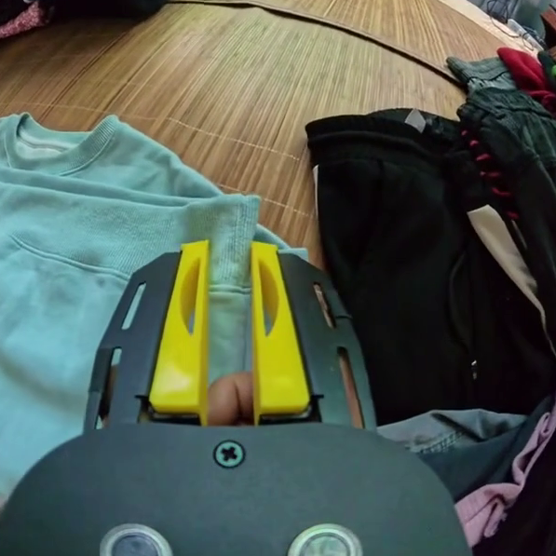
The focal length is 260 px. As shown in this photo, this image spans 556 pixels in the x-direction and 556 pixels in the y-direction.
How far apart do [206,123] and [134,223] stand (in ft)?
0.369

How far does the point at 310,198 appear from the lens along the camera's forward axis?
0.195 meters

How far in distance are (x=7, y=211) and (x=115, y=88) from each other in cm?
17.4

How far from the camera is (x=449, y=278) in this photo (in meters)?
0.182

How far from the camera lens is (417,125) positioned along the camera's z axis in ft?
0.590

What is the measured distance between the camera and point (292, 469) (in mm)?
46

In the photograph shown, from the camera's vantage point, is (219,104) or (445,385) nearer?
(445,385)

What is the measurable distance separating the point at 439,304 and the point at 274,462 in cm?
17.5

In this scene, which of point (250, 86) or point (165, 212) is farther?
point (250, 86)

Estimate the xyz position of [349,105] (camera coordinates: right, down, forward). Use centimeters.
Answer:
(7.8, -16.8, 22.1)

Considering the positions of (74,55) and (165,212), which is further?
(74,55)

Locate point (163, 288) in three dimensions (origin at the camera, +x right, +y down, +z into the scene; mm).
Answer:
(-41, 4, 87)

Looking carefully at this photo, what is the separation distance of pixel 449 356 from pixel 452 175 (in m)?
0.146

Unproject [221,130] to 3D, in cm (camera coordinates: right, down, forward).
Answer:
(-4.6, -12.6, 19.7)

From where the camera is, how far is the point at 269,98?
21.1 centimetres

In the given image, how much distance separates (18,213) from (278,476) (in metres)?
0.270

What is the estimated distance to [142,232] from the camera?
0.528 feet

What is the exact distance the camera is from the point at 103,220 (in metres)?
0.160

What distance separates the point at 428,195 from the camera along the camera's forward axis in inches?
6.97

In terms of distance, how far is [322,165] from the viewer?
0.183 metres

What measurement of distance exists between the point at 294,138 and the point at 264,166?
41mm
